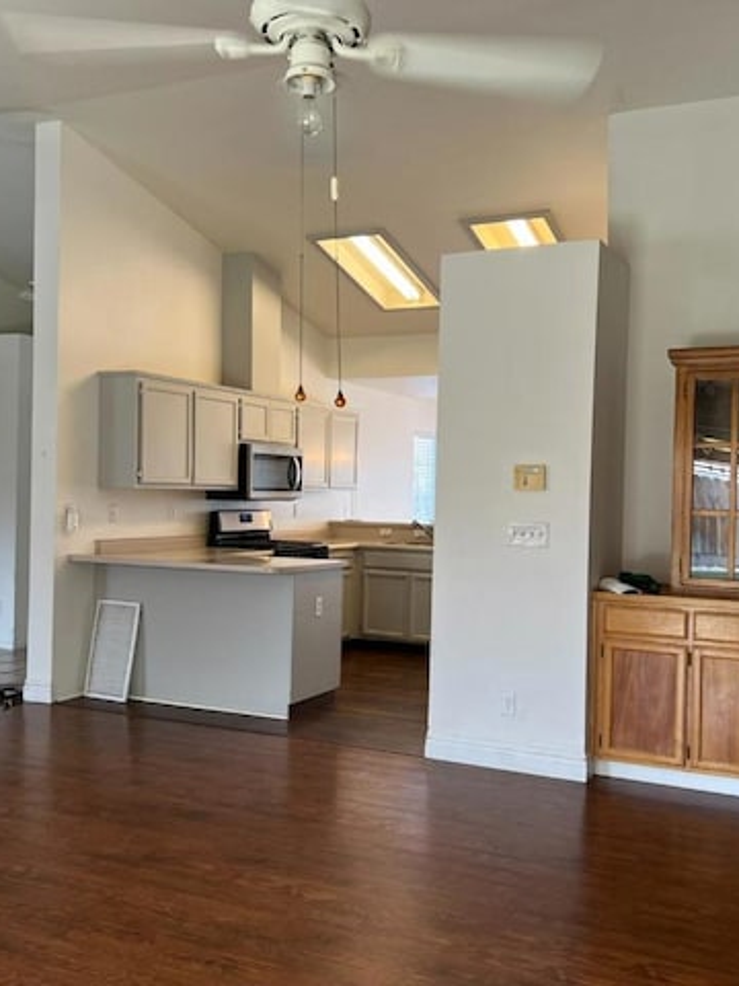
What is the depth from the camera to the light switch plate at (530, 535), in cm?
443.0
